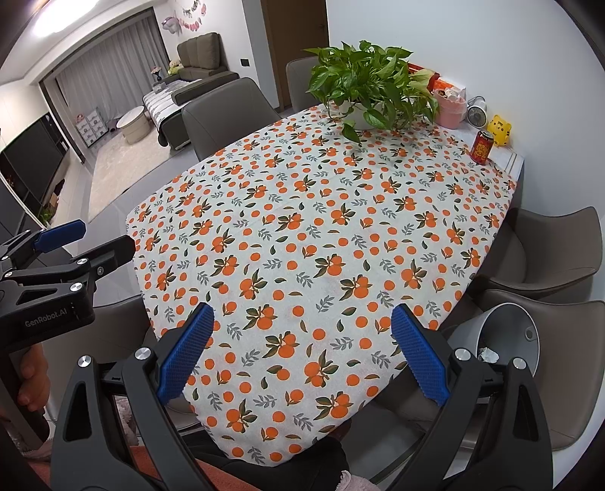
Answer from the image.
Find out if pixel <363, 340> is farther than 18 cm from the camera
Yes
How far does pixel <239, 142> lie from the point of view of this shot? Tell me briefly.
72.2 cm or so.
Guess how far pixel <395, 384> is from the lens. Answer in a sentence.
It's roughly 52.7 cm from the lens.
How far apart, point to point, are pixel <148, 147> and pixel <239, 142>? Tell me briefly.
approx 272.0 cm
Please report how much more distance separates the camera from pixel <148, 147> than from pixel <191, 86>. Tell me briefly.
50.6 cm more distance.
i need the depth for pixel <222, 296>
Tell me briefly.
Somewhere near 42.9 cm.
